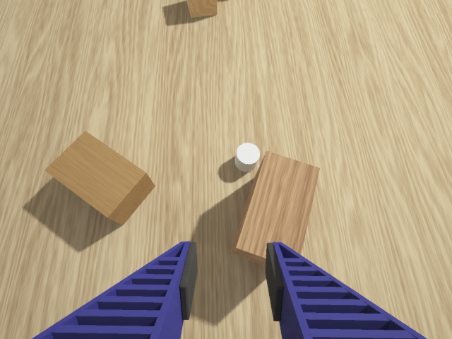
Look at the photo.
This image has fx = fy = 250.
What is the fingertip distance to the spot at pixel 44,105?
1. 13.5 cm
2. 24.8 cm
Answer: 2. 24.8 cm
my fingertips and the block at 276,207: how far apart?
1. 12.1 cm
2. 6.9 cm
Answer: 2. 6.9 cm
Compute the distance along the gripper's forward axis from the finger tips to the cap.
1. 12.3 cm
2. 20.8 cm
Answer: 1. 12.3 cm
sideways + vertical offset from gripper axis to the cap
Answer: Right by 1.3 cm and up by 0.4 cm
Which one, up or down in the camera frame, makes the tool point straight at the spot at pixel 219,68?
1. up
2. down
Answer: 1. up
